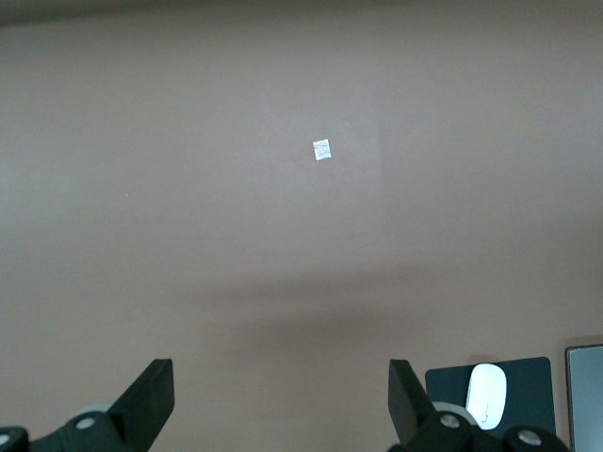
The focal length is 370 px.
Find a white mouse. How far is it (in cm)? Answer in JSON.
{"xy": [486, 395], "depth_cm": 59.5}
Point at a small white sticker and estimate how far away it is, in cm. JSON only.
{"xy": [321, 146], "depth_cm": 58.1}
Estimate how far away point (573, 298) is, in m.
0.59
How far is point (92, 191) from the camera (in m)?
0.60
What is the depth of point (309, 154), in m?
0.58
